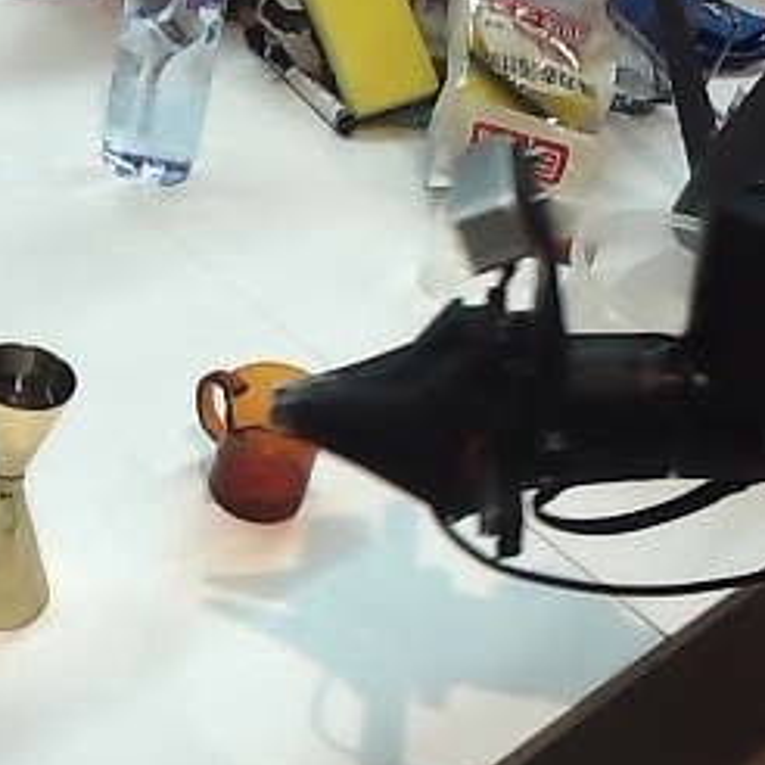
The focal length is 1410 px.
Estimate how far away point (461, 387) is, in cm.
52.2
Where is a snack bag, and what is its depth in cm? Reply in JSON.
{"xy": [530, 76], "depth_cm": 98.2}
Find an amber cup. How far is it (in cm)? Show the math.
Location: (259, 474)
Edge pixels: (245, 363), (270, 520)
Span in pixels = √((270 - 245)² + (520 - 363)²) = 159 px
Real span ≈ 8.0 cm
Distance from the camera = focal length × real span / span in pixels = 1410 × 8.0 / 159 = 70.9 cm
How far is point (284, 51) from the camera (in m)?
1.072
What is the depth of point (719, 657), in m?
1.796
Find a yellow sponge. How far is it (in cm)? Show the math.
Location: (365, 23)
Edge pixels: (326, 54), (416, 20)
Span in pixels = √((416 - 326)² + (54 - 20)²) = 96 px
Real span ≈ 7.3 cm
Distance from the camera = focal length × real span / span in pixels = 1410 × 7.3 / 96 = 107.2 cm
